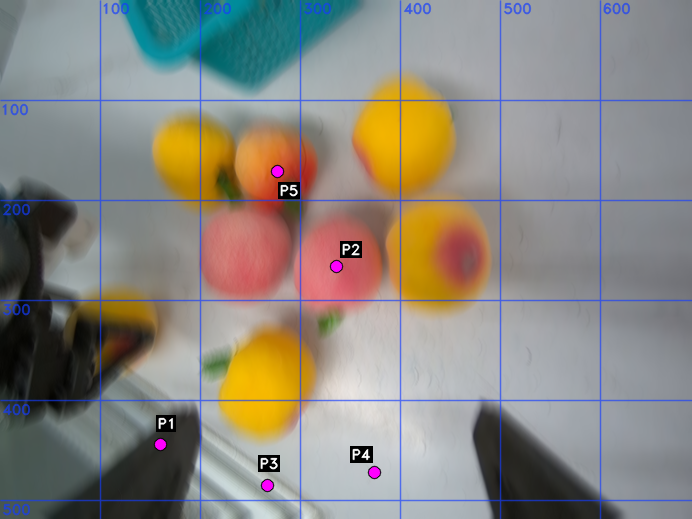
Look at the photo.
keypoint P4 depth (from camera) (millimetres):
255
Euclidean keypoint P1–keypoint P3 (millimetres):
256
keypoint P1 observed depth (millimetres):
76
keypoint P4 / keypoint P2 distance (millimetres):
179
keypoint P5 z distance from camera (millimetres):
232
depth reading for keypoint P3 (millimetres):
277
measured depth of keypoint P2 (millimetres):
207
